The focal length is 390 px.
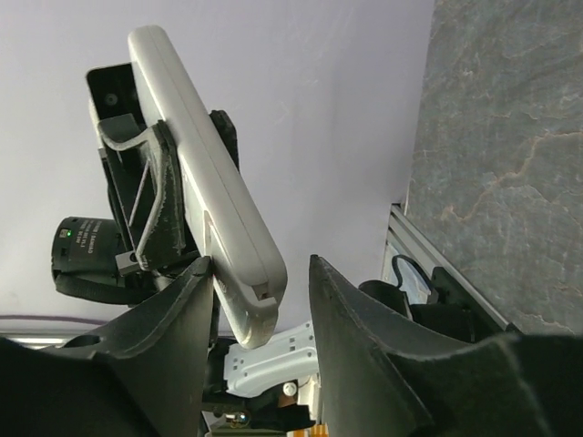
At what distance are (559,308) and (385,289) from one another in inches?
6.06

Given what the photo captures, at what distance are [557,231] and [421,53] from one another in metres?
0.409

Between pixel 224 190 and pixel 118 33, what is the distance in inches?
23.61

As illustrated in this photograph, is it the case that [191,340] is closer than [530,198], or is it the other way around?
[191,340]

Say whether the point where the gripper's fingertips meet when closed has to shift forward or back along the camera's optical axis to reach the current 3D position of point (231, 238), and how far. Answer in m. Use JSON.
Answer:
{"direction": "back", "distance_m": 0.029}

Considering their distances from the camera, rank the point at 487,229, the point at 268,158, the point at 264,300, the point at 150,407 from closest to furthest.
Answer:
the point at 150,407 → the point at 264,300 → the point at 487,229 → the point at 268,158

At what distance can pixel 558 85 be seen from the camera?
13.20 inches

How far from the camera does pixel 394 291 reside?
1.426 ft

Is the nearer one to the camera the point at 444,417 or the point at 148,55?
the point at 444,417

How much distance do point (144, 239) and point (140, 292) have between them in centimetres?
13.9

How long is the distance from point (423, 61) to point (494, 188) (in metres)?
0.313

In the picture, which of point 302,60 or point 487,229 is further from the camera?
point 302,60

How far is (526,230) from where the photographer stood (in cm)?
37.0

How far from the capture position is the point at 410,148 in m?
0.699

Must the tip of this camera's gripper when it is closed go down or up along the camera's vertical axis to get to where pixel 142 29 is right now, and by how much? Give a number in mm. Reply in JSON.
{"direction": "up", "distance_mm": 97}

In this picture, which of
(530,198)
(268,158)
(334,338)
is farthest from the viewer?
(268,158)

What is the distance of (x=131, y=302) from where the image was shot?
0.999 ft

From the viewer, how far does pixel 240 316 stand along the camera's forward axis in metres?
0.131

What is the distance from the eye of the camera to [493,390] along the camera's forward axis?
0.036 m

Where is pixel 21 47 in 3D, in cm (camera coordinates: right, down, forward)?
(-42.7, -27.0, 58.9)

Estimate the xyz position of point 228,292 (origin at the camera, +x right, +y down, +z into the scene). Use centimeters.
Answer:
(-2.2, 2.6, 13.5)

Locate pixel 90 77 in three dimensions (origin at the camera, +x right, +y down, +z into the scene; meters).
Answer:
(-0.130, -0.091, 0.244)

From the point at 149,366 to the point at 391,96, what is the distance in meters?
0.669

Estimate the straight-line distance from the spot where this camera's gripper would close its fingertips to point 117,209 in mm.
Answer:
122

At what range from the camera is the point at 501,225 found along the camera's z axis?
0.409 meters

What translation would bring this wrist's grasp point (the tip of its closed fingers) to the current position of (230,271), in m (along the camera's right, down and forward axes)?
(-0.008, -0.001, -0.026)

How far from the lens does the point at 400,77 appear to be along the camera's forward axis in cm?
65.3
